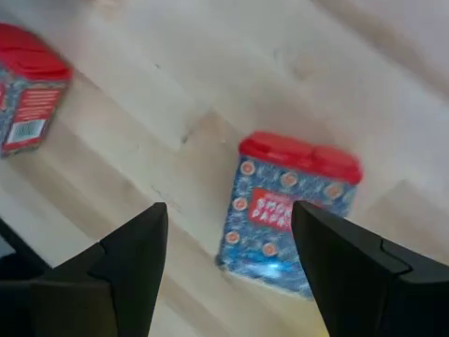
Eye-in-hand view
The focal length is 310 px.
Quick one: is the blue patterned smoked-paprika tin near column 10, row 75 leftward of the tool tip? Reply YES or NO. YES.
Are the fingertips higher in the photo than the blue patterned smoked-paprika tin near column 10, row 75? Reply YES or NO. NO.
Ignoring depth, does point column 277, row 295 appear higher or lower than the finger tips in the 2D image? Lower.
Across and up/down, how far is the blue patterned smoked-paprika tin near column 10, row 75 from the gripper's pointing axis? Left 0.145 m, up 0.042 m.
